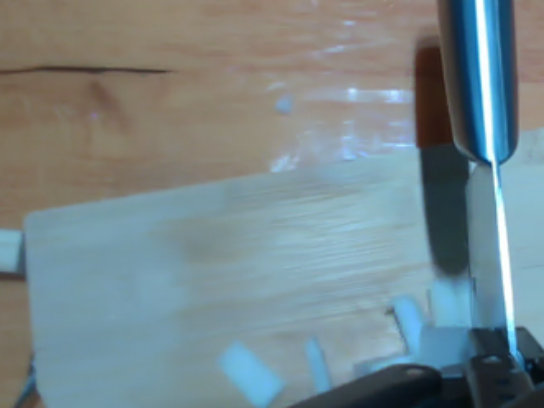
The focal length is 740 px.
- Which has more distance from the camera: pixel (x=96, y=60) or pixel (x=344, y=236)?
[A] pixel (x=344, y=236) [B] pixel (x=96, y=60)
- B
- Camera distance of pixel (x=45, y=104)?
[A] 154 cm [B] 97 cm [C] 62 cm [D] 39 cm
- D
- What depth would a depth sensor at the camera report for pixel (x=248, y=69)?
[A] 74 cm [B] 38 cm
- B
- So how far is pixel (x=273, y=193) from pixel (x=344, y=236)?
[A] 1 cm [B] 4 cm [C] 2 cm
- B
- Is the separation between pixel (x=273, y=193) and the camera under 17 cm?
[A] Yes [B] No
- B
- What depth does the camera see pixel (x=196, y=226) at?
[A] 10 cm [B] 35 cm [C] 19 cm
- B
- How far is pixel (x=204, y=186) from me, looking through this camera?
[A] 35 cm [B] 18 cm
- A
